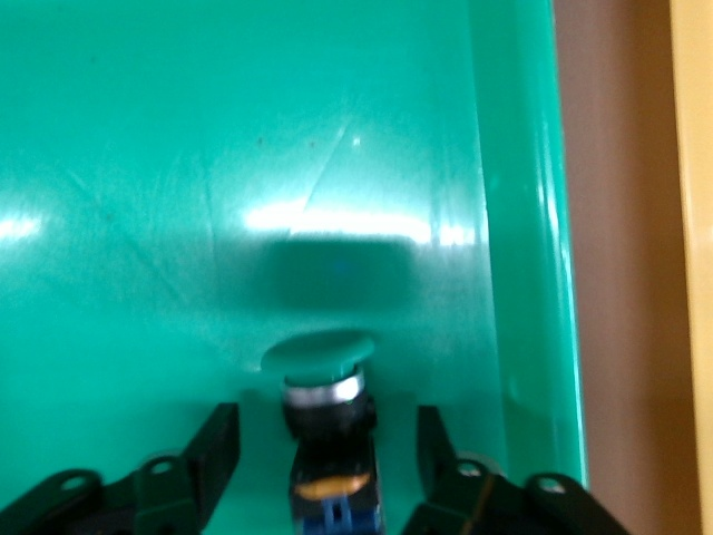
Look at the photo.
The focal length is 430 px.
[request] What's the z-distance of the spot at pixel column 270, row 66 from the camera? Measure in mm. Just the number.
[reply] 162
[request] What is the Euclidean distance between the spot at pixel column 270, row 66 and the spot at pixel column 310, row 74? Measure in mm. Just the number.
[reply] 15
[request] I'd like the distance from the camera to the spot at pixel column 291, row 206. Measure in mm. Just the number.
[reply] 165
[request] Let me know the depth of the spot at pixel column 86, row 515. Measure in mm. Just the number.
[reply] 99
[request] So how far away from us is the spot at pixel column 276, row 163 in this picture? Measure in mm. Just the number.
[reply] 164
[request] Along the viewing direction, how far away is the spot at pixel column 253, row 376? Measure in mm. Just the number.
[reply] 169
